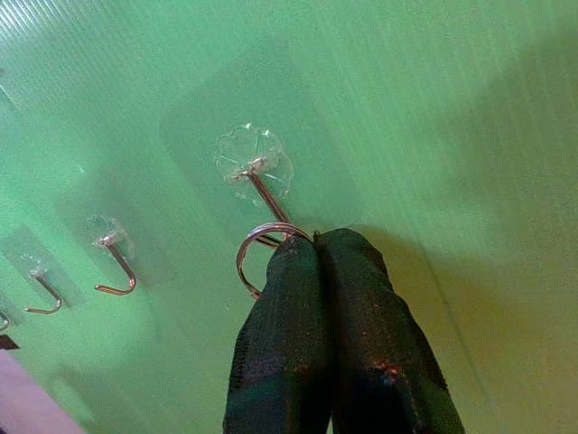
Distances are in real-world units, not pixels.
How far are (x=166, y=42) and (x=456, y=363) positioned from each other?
130mm

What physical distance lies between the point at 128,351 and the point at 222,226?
145 millimetres

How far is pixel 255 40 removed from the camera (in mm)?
91

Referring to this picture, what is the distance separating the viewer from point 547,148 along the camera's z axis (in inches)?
2.97

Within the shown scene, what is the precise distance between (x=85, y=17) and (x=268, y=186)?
7.5 centimetres

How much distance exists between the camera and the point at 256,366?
0.198ft

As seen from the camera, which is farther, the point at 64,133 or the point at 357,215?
the point at 64,133

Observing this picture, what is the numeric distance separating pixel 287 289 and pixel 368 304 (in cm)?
1.6

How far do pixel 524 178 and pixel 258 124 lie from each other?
66mm

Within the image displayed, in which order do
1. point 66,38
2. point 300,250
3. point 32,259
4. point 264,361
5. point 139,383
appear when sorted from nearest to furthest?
point 264,361
point 300,250
point 66,38
point 32,259
point 139,383

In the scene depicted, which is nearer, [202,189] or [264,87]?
[264,87]

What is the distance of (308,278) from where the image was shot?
0.260ft

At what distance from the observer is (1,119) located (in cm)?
15.4

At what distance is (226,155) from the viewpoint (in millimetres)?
112

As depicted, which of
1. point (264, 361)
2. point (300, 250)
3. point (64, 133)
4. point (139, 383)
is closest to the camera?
point (264, 361)

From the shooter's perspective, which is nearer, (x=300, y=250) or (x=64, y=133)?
(x=300, y=250)

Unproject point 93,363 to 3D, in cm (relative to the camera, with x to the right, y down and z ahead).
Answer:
(-14.3, 11.1, 26.6)

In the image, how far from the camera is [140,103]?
117 millimetres

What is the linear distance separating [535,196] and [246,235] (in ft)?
0.27

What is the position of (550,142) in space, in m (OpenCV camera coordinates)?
(0.054, -0.014, 0.075)

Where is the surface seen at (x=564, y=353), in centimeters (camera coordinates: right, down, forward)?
(7.4, 3.8, 9.8)

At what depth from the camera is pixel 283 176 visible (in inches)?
4.22

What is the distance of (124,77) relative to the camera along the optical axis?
0.375 ft
